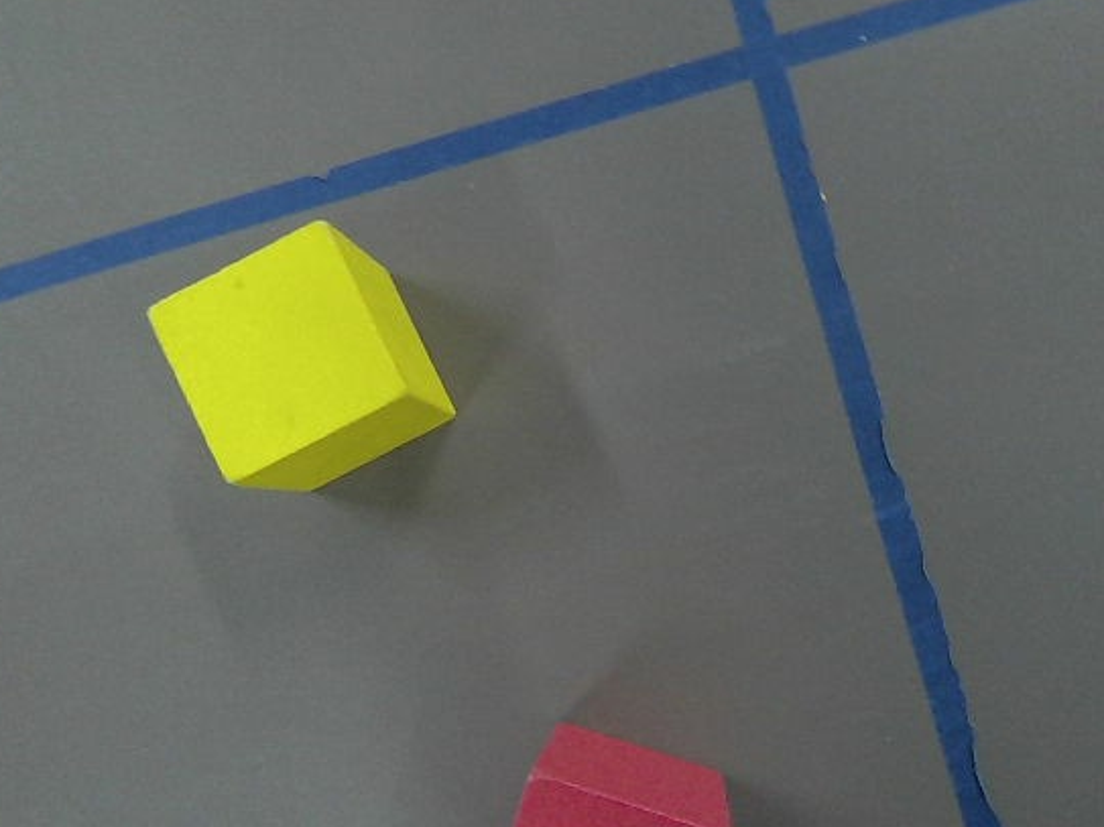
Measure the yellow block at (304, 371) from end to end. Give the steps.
Actual size: about 6.4 cm
Endpoints: (248, 257), (353, 468)
Size in pixels = sqrt((353 - 248)^2 + (468 - 257)^2) = 236 px
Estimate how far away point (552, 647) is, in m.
0.273
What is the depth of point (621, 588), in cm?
27.2
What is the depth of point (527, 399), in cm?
27.5
